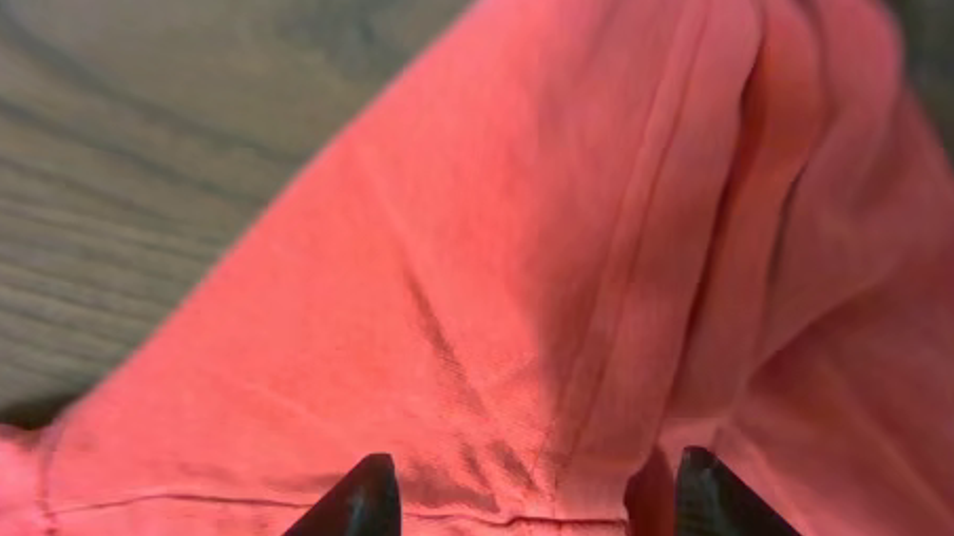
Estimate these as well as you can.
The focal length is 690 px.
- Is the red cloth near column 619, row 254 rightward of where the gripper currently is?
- Yes.
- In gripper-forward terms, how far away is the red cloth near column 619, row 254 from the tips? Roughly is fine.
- 5 centimeters.
